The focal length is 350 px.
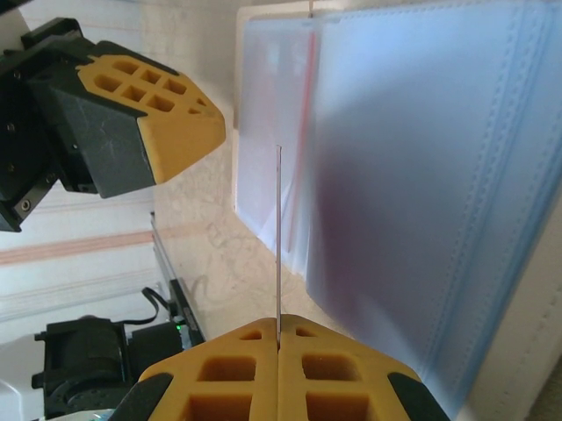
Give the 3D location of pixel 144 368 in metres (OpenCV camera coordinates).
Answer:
(-0.138, 0.165, 0.353)

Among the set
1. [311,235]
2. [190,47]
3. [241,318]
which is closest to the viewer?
[311,235]

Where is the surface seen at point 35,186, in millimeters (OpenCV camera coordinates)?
(-114, -10, 160)

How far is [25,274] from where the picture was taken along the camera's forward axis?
0.596m

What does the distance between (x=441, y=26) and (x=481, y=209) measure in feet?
0.134

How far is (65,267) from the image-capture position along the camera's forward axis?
623 millimetres

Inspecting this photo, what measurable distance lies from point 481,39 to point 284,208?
0.092 metres

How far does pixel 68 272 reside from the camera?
2.064 feet

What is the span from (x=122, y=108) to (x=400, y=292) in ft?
0.408

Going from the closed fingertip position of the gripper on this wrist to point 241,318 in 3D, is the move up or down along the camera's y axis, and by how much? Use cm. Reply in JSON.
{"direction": "down", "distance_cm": 4.5}

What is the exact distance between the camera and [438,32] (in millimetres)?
76

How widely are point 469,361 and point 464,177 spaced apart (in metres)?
0.043

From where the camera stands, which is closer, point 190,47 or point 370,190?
point 370,190

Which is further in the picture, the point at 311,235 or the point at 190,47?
the point at 190,47

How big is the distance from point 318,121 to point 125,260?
650 mm

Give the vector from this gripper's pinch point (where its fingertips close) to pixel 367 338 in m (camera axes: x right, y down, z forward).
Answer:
(0.028, 0.009, 0.020)

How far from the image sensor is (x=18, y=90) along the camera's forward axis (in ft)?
0.453

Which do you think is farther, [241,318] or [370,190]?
[241,318]

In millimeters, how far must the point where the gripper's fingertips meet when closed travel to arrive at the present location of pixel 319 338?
18

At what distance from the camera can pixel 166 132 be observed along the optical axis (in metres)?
0.147

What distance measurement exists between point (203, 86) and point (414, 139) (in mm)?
204

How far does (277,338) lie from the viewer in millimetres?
78

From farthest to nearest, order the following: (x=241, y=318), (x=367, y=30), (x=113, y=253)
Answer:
(x=113, y=253) → (x=241, y=318) → (x=367, y=30)

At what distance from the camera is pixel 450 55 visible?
7.4cm

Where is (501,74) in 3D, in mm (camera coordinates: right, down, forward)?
(42, -25, 65)

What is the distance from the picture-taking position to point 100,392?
0.323 meters

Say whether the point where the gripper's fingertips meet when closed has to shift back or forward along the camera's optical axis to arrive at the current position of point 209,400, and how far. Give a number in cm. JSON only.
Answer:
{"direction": "back", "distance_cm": 3.4}
